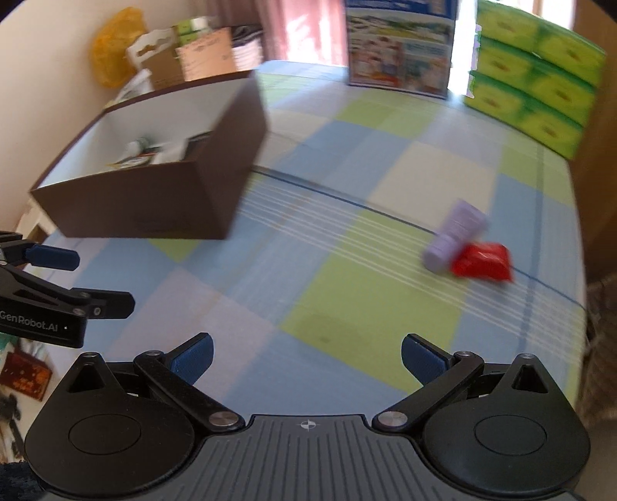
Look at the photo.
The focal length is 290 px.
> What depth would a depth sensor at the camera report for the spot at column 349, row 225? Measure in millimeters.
320
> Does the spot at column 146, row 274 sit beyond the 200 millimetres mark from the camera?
Yes
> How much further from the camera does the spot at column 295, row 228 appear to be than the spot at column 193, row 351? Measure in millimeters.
220
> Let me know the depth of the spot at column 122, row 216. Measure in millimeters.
304
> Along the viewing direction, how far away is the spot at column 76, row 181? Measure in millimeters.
252
